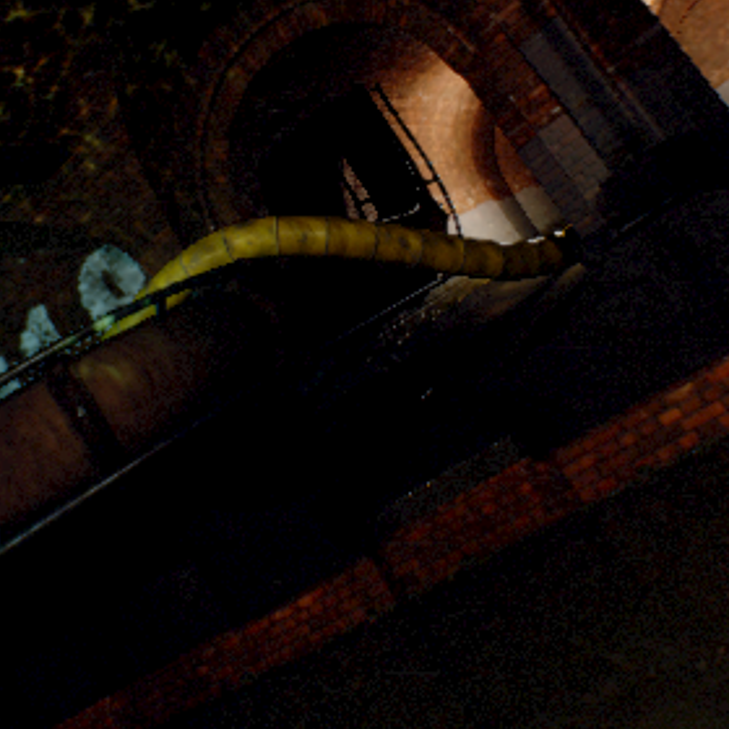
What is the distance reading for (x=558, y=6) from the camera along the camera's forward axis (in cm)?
753

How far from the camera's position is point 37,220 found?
9.72 meters

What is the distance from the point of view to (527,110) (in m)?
7.93

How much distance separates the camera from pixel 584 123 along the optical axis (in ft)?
25.2

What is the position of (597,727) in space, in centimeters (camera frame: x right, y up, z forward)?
(180, -267, 726)

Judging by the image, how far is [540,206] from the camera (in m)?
25.3

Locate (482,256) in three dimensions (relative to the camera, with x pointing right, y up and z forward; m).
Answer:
(1.24, 1.21, 8.69)

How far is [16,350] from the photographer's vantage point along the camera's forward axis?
11556 millimetres

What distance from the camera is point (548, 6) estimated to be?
7454 millimetres

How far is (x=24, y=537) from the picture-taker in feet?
20.9

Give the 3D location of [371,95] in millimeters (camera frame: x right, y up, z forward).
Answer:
(122, 4945, 14354)

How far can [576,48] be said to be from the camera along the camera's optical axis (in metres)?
7.49
